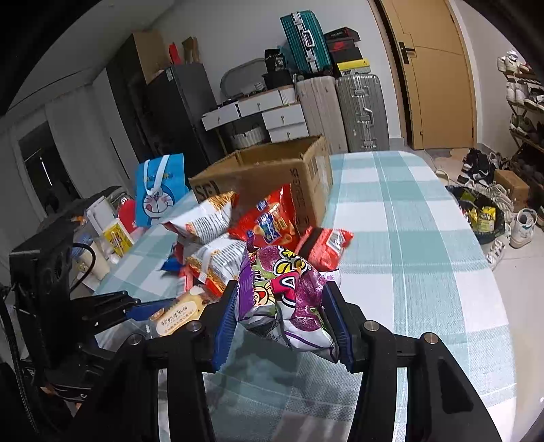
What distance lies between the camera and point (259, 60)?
1.528 meters

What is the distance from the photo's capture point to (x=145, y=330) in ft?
0.728

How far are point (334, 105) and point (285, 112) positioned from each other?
1.357 feet

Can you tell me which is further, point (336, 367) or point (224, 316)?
point (336, 367)

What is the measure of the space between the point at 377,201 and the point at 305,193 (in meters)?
0.141

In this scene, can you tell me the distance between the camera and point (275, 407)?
126mm

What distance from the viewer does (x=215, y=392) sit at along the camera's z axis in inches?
5.69

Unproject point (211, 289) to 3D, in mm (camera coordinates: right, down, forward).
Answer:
(-72, 54, 201)

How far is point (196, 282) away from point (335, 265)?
0.537 ft

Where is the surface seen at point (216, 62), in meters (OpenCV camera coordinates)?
(-0.738, -1.941, 1.649)

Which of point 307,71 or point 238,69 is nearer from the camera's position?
point 307,71

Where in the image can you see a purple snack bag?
[286, 296]

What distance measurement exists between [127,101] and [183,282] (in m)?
2.976

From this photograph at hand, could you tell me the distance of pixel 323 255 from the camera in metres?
0.213

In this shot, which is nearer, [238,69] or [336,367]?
[336,367]

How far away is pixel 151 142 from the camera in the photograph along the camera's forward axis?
6.867 feet

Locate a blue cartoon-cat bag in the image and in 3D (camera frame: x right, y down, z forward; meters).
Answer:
(158, 190), at (-0.428, -0.157, 0.624)

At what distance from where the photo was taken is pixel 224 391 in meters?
0.145

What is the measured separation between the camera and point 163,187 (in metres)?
0.631
